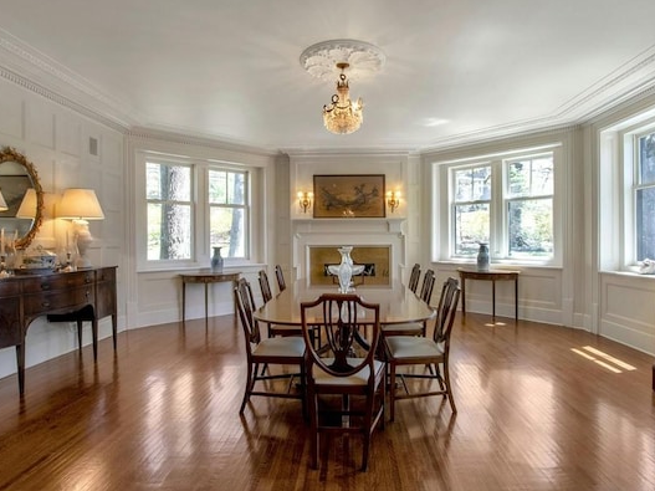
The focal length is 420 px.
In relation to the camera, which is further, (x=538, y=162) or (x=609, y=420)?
(x=538, y=162)

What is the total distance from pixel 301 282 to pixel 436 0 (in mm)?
2862

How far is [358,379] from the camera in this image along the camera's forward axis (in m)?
2.28

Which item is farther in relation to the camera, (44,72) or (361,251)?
(361,251)

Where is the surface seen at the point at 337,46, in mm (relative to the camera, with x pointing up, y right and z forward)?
(1522, 80, 3220)

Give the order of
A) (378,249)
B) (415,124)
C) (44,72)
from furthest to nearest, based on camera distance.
1. (378,249)
2. (415,124)
3. (44,72)

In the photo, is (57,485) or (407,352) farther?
(407,352)

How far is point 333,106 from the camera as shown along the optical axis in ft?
11.6

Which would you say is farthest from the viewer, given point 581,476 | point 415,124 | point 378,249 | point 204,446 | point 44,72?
point 378,249

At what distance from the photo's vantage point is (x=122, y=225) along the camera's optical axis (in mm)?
5513

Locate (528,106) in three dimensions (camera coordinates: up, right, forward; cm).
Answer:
(160, 232, 474)

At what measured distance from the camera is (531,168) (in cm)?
593

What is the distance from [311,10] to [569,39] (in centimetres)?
198

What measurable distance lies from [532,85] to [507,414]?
314 cm

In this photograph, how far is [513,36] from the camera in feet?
10.1

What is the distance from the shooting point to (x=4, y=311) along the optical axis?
10.3 ft

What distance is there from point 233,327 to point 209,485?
3618 mm

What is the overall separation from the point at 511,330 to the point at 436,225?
2259 mm

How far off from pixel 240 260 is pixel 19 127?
138 inches

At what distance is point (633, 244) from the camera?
4.59 meters

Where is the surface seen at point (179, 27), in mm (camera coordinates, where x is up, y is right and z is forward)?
(1554, -1050, 3065)

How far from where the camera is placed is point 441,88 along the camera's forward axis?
13.8 feet

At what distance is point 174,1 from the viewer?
8.99 ft
